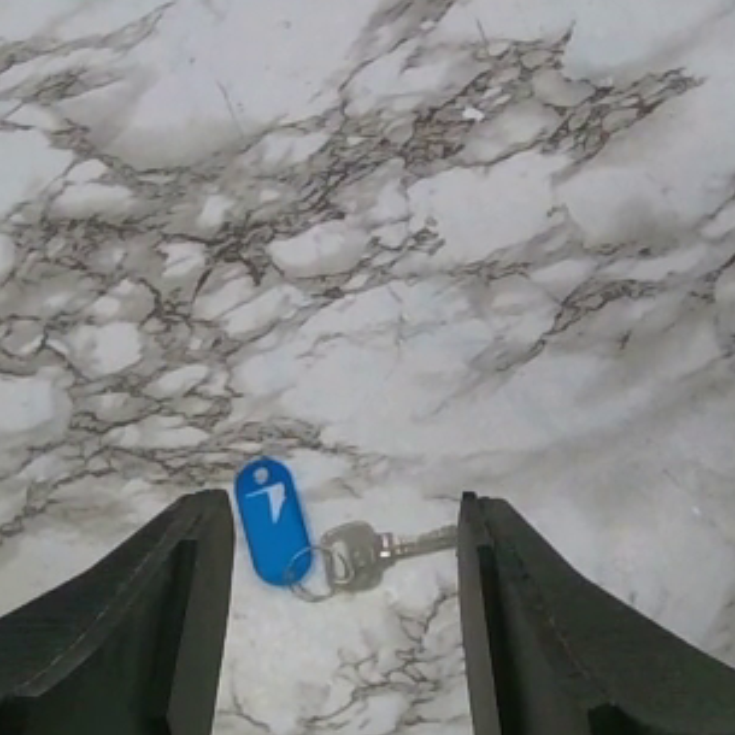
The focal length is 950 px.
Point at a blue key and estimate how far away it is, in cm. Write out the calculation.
Position in the image: (273, 521)
Edge pixels: (255, 462), (291, 585)
Span in pixels = √((291 - 255)² + (585 - 462)²) = 128 px
True span ≈ 4.8 cm
Depth = focal length × true span / span in pixels = 950 × 4.8 / 128 = 35.6 cm
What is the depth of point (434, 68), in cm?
39.1
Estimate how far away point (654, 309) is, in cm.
35.3
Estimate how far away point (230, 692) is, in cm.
33.7
